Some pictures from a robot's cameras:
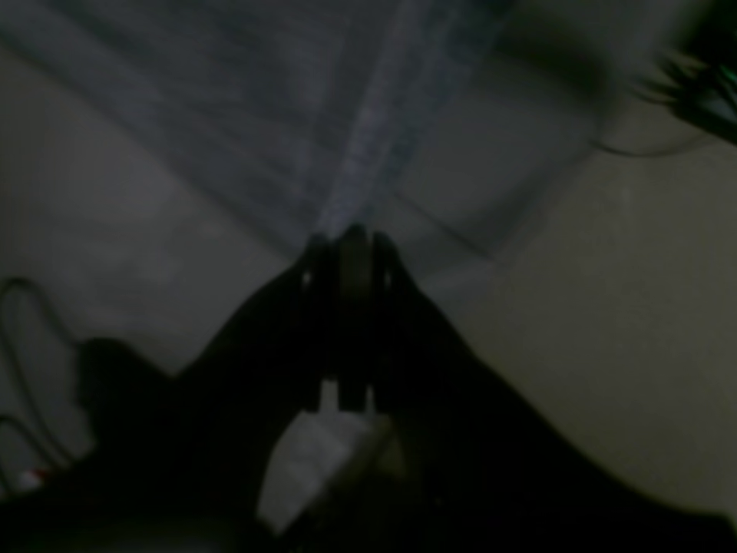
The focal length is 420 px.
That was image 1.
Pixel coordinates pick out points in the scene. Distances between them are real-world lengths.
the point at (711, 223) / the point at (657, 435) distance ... 422 mm
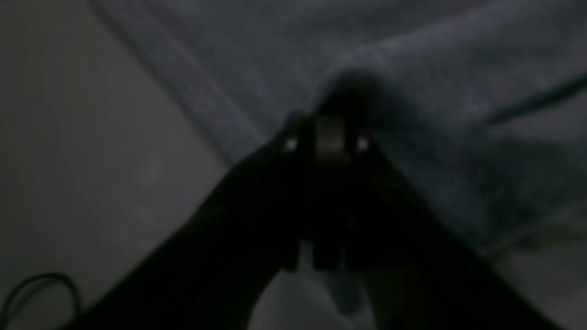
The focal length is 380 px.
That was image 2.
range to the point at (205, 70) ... 212 mm
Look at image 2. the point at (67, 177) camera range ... 274 mm
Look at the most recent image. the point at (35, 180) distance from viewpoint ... 293 mm
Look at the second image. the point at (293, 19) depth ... 188 mm
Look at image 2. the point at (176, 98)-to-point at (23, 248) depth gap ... 77 mm
